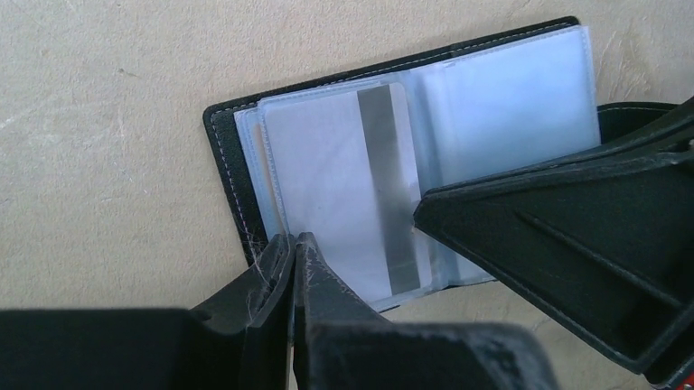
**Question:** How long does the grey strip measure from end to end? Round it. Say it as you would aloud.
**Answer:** Eight centimetres

